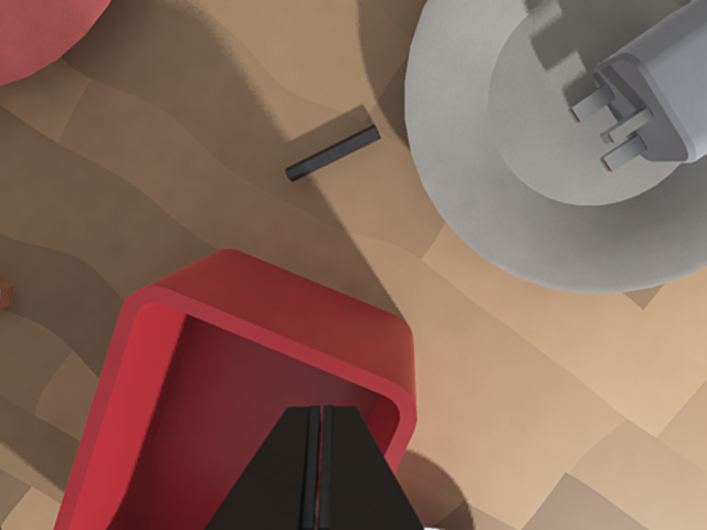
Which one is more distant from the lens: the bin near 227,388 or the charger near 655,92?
bin
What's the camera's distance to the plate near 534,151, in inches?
8.3
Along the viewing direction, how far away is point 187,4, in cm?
21.6
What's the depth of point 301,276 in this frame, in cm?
23.4
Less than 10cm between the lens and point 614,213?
nope
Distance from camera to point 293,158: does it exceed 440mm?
nope
